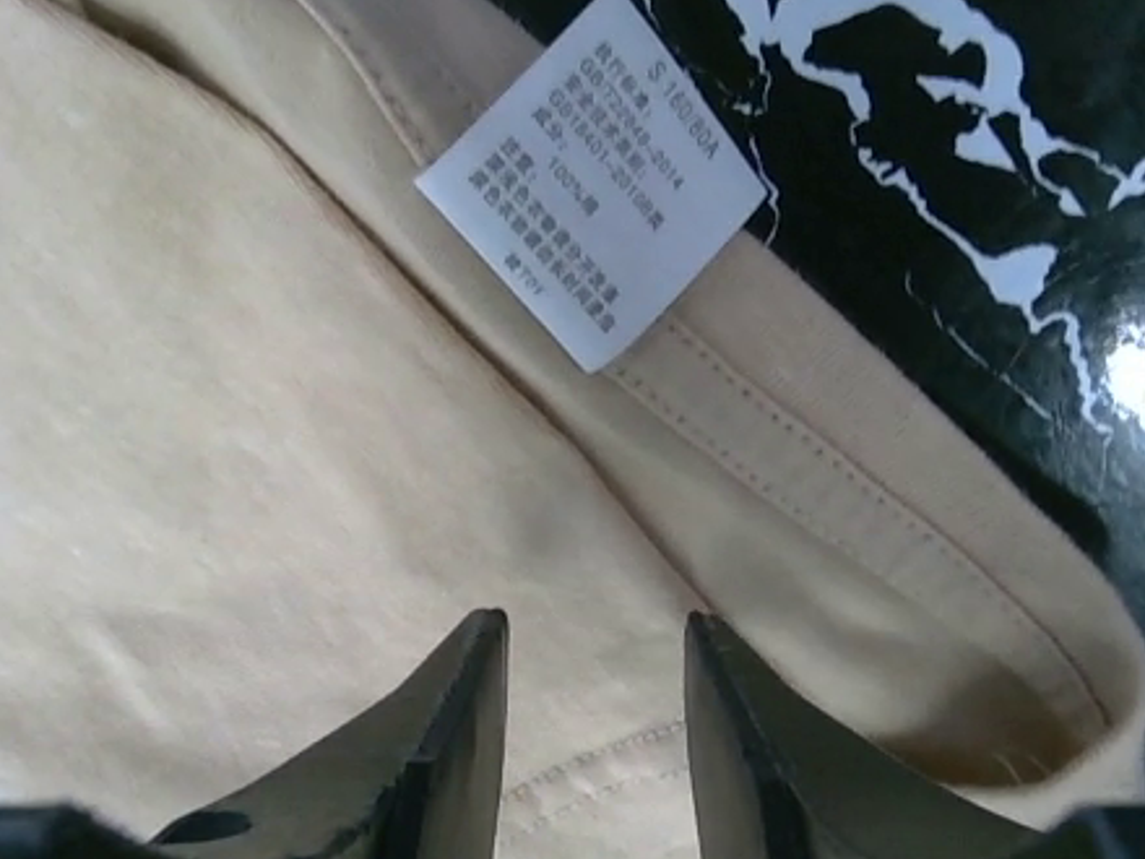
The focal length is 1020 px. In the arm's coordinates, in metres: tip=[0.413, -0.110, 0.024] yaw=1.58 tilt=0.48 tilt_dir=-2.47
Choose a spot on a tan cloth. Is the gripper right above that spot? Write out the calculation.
Tan cloth: at (162, 428)
Spot straight below the gripper: (607, 608)
Offset right in the picture ~ -0.072 m
Offset up in the picture ~ 0.023 m
Picture right, in the arm's axes = (cos(yaw), sin(yaw)) = (cos(1.58), sin(1.58)) = (-0.009, 1.000)
Picture up, in the arm's axes = (-sin(yaw), cos(yaw)) = (-1.000, -0.009)
Move = offset right * picture right + offset up * picture up = -0.072 * (-0.009, 1.000) + 0.023 * (-1.000, -0.009) = (-0.022, -0.072) m
Target = tip + move = (0.413, -0.110) + (-0.022, -0.072) = (0.391, -0.182) m
Distance to move = sqrt((-0.022)**2 + (-0.072)**2) = 0.075 m
Lined up (within 0.02 m)? 0.075 >= 0.02, so no
